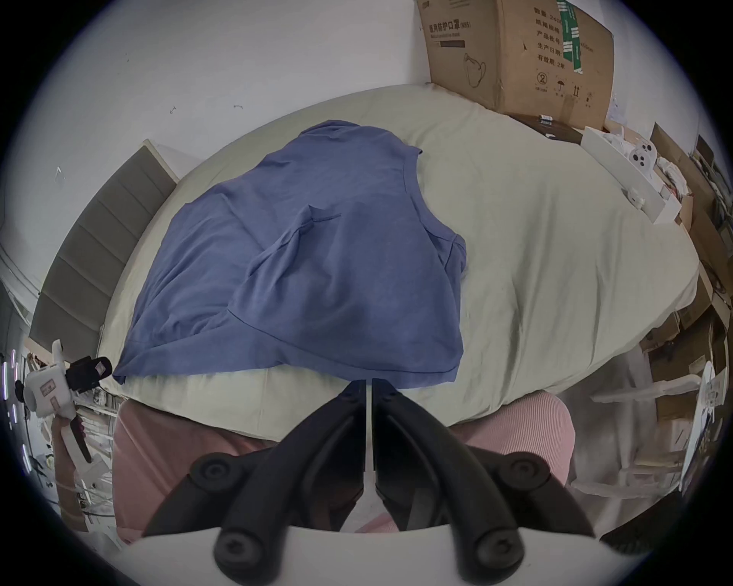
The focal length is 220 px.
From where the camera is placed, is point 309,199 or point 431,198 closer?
point 431,198

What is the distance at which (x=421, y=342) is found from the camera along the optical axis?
0.543ft

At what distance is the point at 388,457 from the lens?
7.6 cm

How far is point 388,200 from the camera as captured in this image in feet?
0.811

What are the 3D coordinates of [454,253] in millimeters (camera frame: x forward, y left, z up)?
(194, -85, 38)

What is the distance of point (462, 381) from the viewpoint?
0.492 feet

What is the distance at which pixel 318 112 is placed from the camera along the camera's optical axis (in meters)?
0.611

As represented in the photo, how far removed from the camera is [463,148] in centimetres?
29.5

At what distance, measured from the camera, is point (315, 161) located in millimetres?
354

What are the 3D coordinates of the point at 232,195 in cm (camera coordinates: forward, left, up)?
(37.1, 28.2, 20.8)

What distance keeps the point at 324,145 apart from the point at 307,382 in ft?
1.354

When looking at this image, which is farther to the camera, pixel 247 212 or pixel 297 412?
pixel 247 212

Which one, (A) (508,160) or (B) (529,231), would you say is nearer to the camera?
(B) (529,231)

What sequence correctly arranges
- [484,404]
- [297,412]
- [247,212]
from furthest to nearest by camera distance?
1. [247,212]
2. [297,412]
3. [484,404]

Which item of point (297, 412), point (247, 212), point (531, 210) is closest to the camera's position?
point (297, 412)

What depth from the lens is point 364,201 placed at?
9.93 inches

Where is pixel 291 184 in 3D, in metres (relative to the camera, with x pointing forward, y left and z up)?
(0.338, 0.132, 0.194)

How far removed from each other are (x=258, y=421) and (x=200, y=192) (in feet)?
2.331

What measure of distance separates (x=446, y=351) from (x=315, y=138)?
0.455 metres

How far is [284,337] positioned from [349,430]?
12.7 centimetres

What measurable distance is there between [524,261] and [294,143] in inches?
18.44

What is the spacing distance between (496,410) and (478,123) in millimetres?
538

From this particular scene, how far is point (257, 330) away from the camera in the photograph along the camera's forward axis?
0.620 feet
